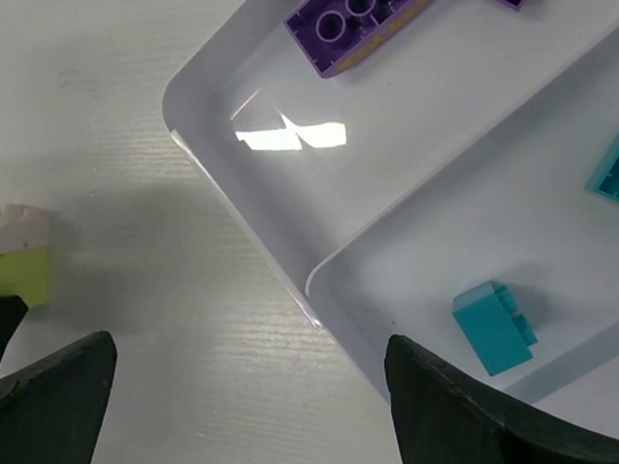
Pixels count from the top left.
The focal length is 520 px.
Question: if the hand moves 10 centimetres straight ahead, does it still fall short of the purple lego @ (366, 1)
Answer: yes

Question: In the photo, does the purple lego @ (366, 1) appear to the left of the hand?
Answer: no

